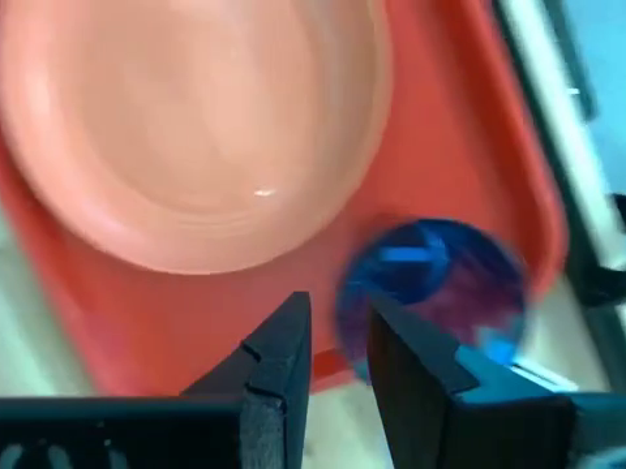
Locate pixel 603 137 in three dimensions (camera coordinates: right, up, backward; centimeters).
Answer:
(71.7, 24.0, -105.5)

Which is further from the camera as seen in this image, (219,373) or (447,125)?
(447,125)

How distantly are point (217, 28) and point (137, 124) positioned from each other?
0.088m

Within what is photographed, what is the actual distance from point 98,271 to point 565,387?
358mm

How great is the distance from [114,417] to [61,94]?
0.324 meters

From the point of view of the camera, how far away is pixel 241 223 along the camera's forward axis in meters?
0.296

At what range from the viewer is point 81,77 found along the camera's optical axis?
0.963 ft

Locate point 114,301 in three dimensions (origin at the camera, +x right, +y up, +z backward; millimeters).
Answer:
(-159, -54, -331)

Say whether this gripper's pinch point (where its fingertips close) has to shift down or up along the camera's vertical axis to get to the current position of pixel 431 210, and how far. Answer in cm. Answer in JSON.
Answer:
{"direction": "up", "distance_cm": 3.6}

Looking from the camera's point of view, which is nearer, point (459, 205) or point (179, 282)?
point (459, 205)

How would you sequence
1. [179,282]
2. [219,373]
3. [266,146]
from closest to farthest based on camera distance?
[219,373]
[266,146]
[179,282]

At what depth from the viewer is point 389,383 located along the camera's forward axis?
8.5 cm

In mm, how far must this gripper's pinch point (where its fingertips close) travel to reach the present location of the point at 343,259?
201

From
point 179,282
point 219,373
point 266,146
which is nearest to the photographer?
point 219,373

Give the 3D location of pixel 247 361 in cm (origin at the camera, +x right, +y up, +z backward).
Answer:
(-1.0, -2.0, -6.7)

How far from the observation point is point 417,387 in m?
0.072

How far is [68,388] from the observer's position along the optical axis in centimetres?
35.1

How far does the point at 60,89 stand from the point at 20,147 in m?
0.050

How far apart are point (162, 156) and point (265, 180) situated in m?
0.077

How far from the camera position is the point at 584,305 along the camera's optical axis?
0.913 feet

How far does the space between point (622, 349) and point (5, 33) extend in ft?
1.517

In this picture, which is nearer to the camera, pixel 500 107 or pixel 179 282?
pixel 500 107

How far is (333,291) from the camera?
0.315 metres

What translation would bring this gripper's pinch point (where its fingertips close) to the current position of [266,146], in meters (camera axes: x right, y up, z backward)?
(-0.040, 0.080, -0.185)

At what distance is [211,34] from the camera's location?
28.4cm

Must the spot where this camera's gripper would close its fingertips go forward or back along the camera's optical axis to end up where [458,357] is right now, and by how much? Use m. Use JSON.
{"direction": "back", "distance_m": 0.039}

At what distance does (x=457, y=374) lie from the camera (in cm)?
6.5
